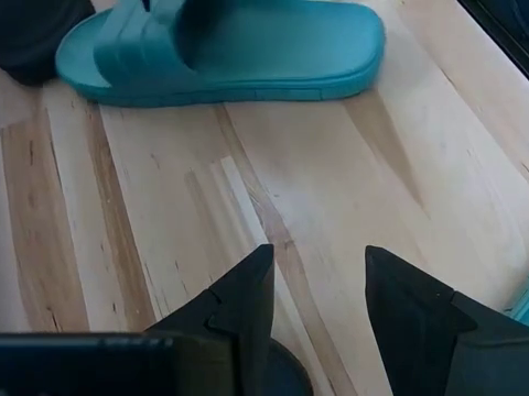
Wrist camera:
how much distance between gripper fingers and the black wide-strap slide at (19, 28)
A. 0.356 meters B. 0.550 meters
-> A
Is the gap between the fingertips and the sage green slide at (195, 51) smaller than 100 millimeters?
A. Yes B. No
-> B
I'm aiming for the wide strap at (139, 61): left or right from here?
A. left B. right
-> A
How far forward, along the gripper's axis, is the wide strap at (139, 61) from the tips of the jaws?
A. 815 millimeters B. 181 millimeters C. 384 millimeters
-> B
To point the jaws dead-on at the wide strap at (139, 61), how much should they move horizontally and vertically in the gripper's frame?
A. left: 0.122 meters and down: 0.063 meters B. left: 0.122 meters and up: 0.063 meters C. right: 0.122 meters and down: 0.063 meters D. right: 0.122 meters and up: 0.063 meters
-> B
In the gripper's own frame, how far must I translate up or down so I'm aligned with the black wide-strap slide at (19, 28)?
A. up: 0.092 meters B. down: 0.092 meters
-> A
